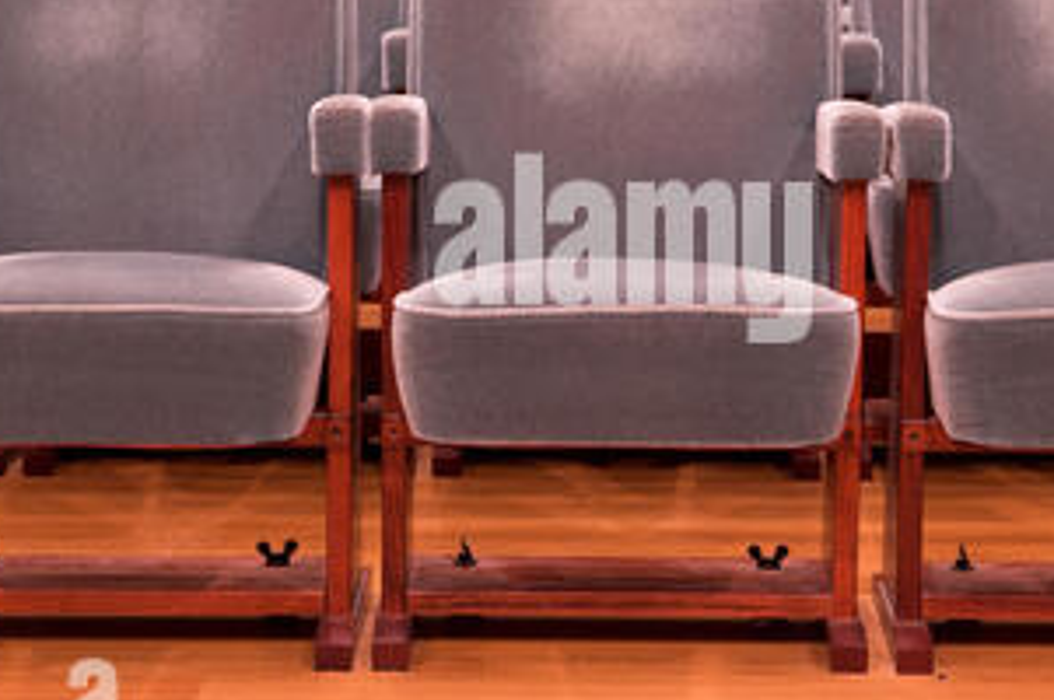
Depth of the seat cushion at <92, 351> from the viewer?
2722 millimeters
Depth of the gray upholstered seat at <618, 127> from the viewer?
3088 millimeters
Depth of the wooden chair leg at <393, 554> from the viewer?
2885 millimeters
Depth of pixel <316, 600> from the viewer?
2888 millimeters
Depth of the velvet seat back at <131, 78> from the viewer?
3079 millimeters
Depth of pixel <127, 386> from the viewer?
2729 millimeters
